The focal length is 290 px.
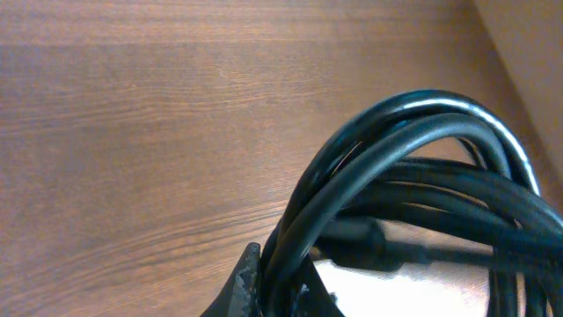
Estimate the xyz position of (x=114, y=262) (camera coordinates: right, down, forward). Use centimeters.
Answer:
(-17.0, 10.5, 28.7)

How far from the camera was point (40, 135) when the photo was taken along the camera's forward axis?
294 mm

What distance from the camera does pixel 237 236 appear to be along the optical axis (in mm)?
340

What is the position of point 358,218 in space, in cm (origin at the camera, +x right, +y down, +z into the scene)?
(3.0, 2.4, 11.4)

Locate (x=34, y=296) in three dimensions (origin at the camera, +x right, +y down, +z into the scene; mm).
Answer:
(-225, 125, 257)

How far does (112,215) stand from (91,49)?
19.9 centimetres

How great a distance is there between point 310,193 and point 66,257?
0.297 metres

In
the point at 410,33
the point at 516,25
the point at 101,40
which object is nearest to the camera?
the point at 101,40

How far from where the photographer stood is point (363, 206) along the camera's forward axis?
0.110m

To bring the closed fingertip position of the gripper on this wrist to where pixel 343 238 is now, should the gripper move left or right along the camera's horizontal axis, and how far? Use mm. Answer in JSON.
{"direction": "right", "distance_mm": 26}

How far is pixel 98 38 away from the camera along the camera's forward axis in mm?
343

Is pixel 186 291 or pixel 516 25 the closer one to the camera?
pixel 186 291

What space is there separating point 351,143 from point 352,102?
1.310ft

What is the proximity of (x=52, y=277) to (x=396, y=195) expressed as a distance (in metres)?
0.318

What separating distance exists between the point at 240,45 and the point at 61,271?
0.345 meters

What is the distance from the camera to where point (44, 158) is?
289mm

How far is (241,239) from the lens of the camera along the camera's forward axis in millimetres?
340

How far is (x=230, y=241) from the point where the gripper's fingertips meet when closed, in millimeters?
255

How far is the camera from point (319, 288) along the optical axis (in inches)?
2.57

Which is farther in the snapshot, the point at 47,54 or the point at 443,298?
the point at 443,298

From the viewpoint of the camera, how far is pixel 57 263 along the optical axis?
0.270 metres

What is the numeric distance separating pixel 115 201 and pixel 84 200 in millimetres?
28

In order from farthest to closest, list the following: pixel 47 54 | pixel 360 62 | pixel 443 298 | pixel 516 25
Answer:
pixel 516 25, pixel 360 62, pixel 443 298, pixel 47 54

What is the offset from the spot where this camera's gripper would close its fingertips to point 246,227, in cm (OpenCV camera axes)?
(-4.2, 4.9, 25.2)

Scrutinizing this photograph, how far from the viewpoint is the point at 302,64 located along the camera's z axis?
451 millimetres

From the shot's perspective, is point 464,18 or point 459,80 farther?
point 464,18

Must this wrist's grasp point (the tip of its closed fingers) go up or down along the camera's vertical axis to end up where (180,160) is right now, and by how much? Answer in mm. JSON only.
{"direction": "up", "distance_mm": 32}
